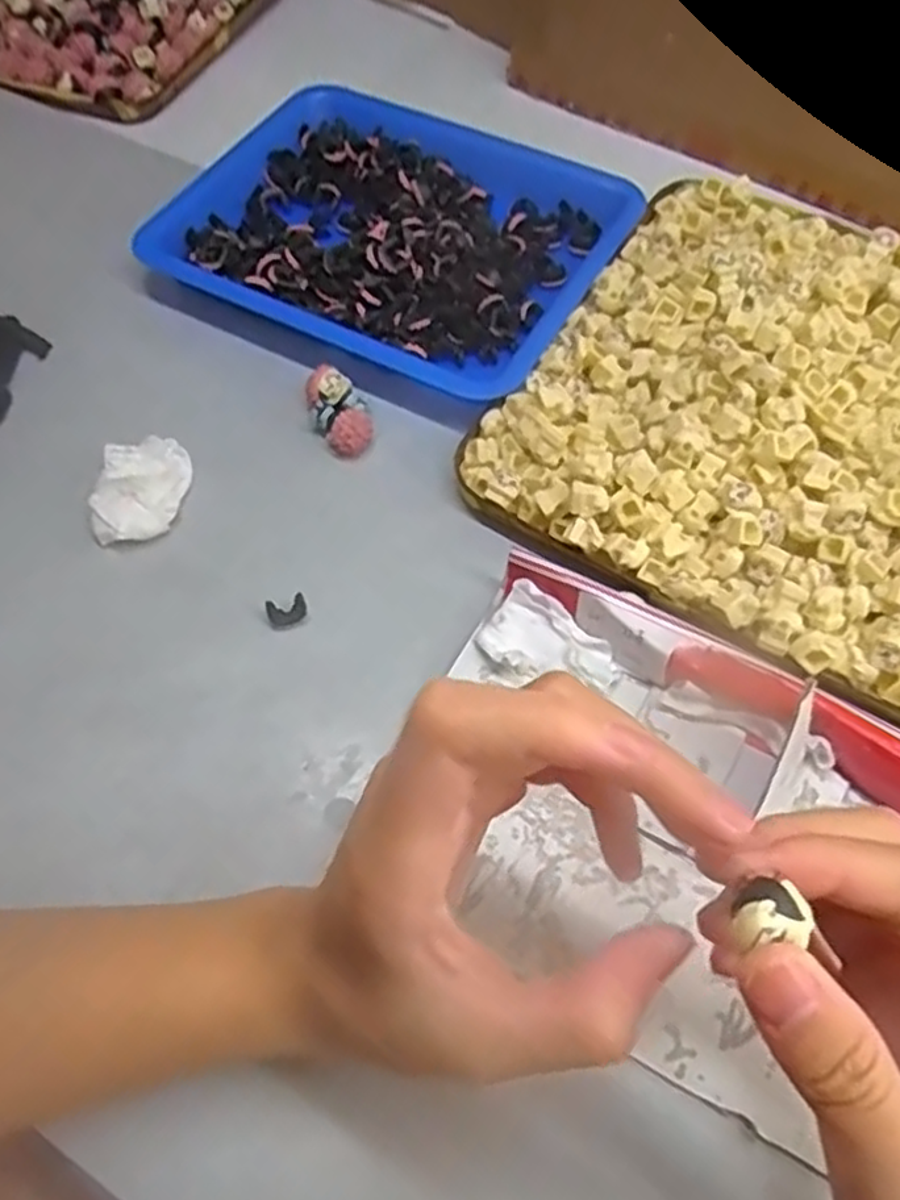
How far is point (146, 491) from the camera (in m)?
0.359
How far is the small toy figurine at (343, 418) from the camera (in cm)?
38.5
